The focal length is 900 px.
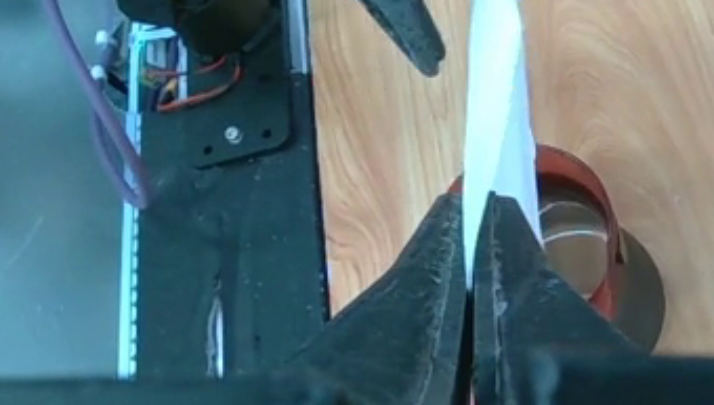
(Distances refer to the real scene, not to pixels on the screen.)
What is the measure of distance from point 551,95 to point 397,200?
4.22 inches

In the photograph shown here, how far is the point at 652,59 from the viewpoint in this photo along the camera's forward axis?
1.615ft

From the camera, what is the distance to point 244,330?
52.6cm

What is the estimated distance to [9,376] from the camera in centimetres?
57.9

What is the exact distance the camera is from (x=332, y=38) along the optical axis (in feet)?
1.909

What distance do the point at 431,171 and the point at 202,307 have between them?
153 mm

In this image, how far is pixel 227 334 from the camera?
1.736ft

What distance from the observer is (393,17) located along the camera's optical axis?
0.439ft

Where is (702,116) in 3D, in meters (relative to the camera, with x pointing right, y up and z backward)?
(0.189, 0.046, -0.470)

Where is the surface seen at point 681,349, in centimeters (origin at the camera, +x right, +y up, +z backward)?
(16.1, -7.3, -43.6)

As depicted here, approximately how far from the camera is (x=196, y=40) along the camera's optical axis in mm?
563

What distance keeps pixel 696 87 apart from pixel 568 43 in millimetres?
80

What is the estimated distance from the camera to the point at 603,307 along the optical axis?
339 mm

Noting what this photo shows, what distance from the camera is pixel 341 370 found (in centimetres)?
8.1

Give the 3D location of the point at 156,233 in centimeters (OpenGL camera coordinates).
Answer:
(-11.9, -1.7, -57.3)

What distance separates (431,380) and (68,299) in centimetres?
53.7
